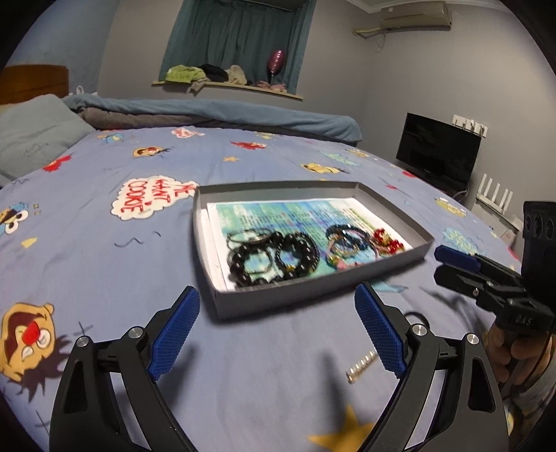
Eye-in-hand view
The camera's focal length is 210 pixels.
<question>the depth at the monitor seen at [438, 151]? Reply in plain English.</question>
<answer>The camera is separated from the monitor seen at [438, 151] by 117.3 cm.</answer>
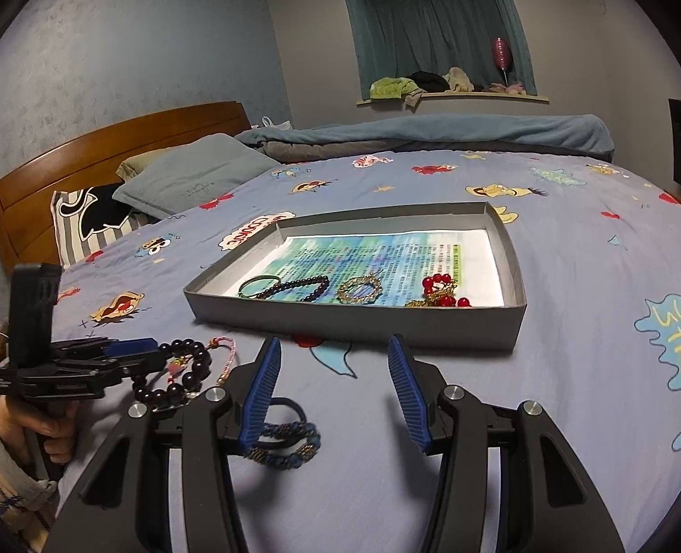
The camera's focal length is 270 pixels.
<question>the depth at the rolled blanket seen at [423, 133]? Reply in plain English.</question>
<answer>The camera is separated from the rolled blanket seen at [423, 133] by 96.4 cm.</answer>
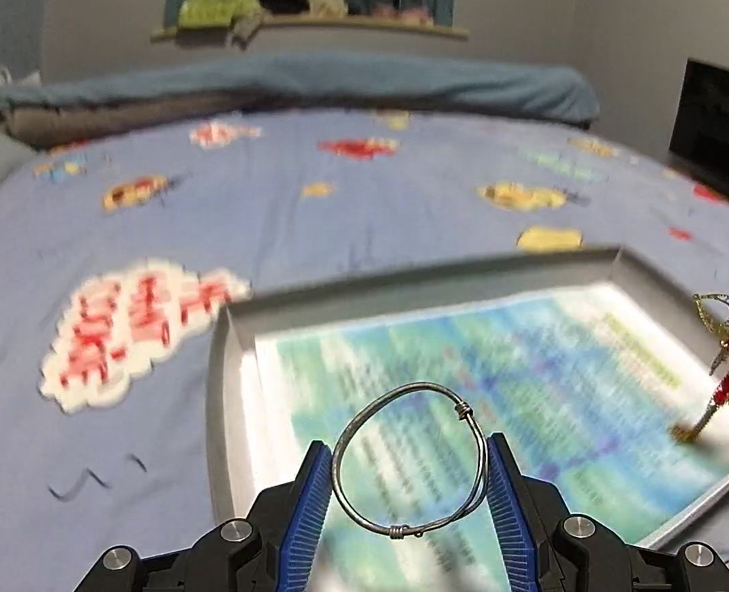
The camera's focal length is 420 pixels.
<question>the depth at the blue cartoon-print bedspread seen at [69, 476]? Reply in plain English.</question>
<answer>The camera is separated from the blue cartoon-print bedspread seen at [69, 476] by 15.2 cm.</answer>
